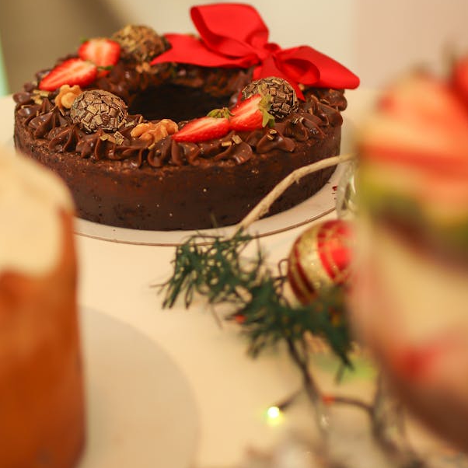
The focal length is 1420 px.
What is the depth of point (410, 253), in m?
0.565
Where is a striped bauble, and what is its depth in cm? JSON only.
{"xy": [320, 259], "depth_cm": 76.4}
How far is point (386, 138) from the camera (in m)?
0.569
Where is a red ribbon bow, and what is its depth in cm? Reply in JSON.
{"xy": [251, 49], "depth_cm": 104.7}
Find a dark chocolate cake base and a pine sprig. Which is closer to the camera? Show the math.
Dark chocolate cake base: pixel (183, 183), depth ≈ 90.9 cm
Pine sprig: pixel (254, 295), depth ≈ 77.6 cm
Depths: 77.6 < 90.9
Answer: pine sprig
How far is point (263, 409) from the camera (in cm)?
72.4
